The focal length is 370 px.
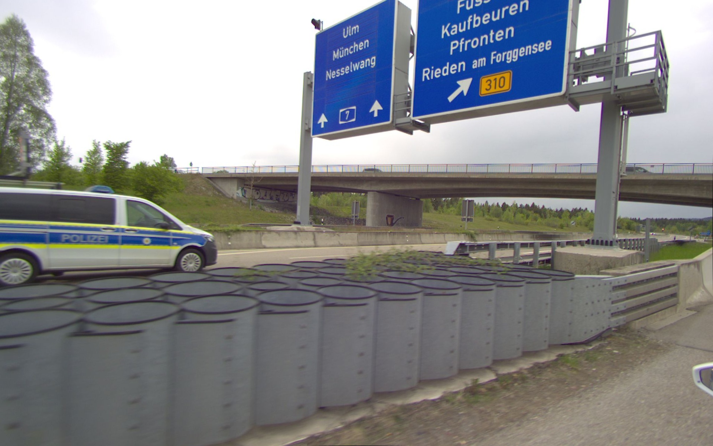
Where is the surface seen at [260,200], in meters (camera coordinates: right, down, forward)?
(-17.51, -4.22, 65.02)

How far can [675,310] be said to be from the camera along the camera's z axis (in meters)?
6.46

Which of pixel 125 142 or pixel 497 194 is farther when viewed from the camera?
pixel 497 194

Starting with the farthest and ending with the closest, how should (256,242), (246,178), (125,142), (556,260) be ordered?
(246,178) > (125,142) > (256,242) > (556,260)

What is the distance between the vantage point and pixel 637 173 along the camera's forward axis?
4180cm

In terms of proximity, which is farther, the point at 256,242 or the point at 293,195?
the point at 293,195

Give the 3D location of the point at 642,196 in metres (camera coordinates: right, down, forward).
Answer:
(35.04, -3.43, 45.22)

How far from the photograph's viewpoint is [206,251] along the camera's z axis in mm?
9304

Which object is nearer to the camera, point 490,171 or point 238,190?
point 490,171

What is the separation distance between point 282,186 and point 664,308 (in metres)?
63.2

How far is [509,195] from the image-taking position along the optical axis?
5570 cm

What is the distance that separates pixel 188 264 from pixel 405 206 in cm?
5048

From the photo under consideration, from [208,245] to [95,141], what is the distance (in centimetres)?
5221

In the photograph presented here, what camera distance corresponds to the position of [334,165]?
5361 centimetres

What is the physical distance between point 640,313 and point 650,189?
45.6 m

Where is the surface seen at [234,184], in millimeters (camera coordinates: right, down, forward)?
(-21288, -6689, 62266)

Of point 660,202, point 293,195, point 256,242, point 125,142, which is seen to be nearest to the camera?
point 256,242

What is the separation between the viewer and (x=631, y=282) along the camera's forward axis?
5.30 m

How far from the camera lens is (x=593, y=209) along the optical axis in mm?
10991

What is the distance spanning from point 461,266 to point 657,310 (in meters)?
3.75

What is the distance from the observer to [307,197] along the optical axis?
21427 mm

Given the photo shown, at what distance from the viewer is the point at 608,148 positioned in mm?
10771

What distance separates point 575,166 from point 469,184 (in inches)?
477
